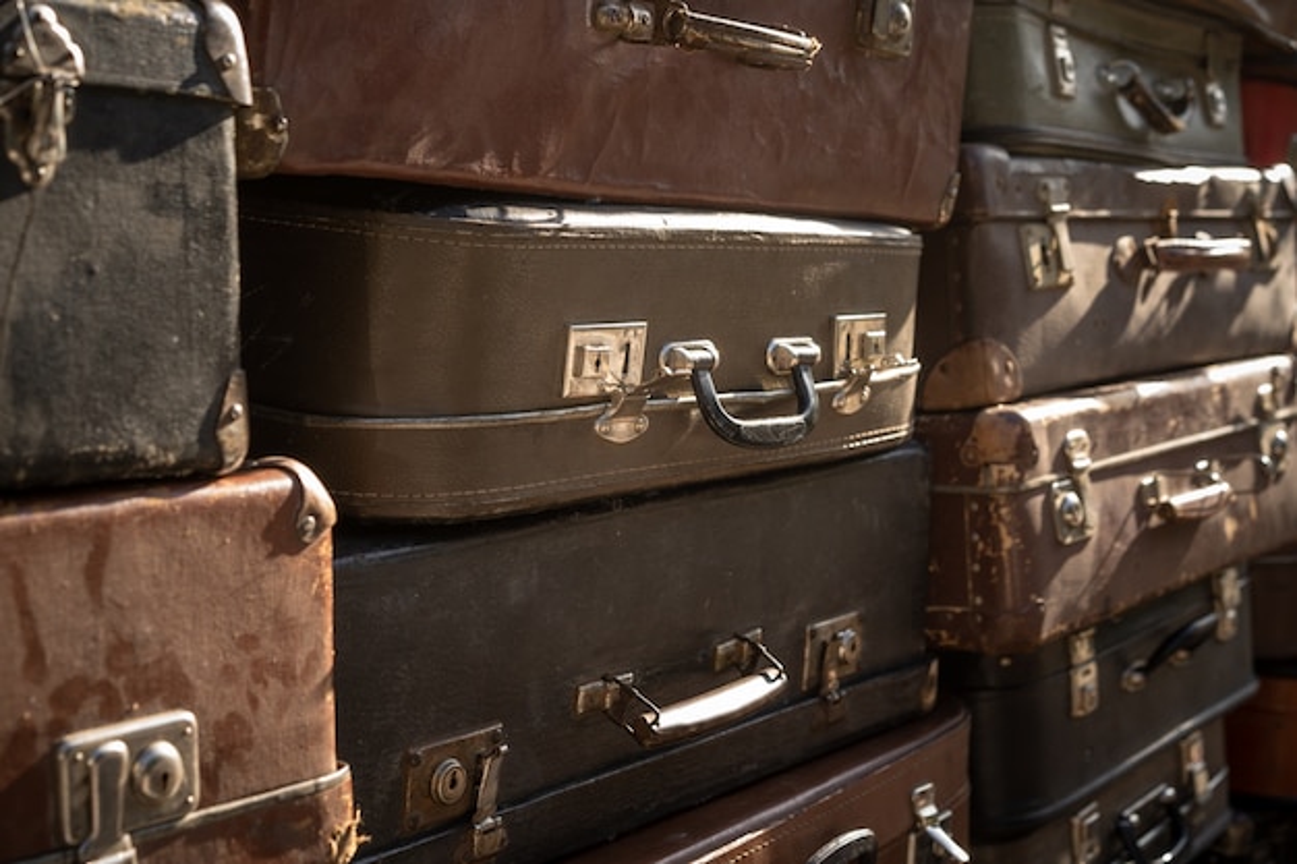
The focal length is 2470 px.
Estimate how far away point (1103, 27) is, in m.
2.33
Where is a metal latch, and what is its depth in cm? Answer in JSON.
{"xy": [1074, 492], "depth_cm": 223.9}
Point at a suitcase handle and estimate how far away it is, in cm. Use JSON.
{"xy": [759, 427], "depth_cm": 182.0}
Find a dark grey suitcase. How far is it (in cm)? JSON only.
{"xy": [564, 347], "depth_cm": 173.1}
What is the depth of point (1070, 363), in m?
2.28
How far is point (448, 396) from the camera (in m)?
1.68
